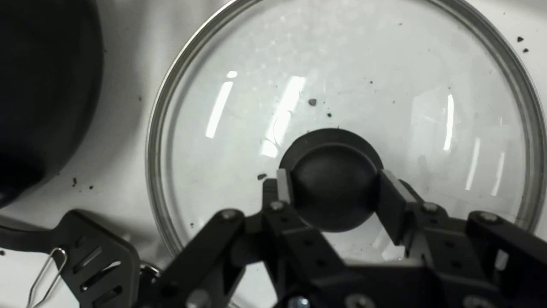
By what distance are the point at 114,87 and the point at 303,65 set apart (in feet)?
0.483

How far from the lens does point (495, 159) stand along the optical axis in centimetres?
19.6

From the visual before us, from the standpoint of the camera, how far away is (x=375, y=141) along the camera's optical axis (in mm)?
209

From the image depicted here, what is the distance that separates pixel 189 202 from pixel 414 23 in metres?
0.194

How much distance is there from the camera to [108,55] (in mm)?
241

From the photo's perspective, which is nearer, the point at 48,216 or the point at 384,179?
the point at 384,179

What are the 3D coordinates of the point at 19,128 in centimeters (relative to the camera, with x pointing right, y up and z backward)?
(-13.7, 1.5, -16.8)

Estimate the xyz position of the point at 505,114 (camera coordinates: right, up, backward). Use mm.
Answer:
(141, 25, -191)

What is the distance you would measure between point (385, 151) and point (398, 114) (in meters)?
0.025

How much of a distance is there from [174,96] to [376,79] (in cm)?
14.0

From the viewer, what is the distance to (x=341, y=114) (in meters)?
0.211

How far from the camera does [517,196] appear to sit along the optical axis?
19.5cm

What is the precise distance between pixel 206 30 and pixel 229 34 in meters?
0.015

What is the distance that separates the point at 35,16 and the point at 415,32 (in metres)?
0.215

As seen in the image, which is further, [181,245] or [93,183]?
[93,183]

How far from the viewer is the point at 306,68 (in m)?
0.212

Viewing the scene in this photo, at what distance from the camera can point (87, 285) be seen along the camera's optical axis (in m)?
0.248

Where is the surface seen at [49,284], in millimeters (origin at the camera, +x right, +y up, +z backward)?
(-203, -116, -283)

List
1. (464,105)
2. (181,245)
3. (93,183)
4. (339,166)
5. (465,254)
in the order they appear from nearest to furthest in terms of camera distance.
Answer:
(465,254) → (339,166) → (464,105) → (181,245) → (93,183)

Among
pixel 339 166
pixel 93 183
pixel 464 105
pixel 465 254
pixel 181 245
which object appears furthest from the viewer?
pixel 93 183

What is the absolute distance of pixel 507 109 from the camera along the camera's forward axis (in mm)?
191

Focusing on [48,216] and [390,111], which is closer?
[390,111]

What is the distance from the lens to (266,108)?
217 millimetres
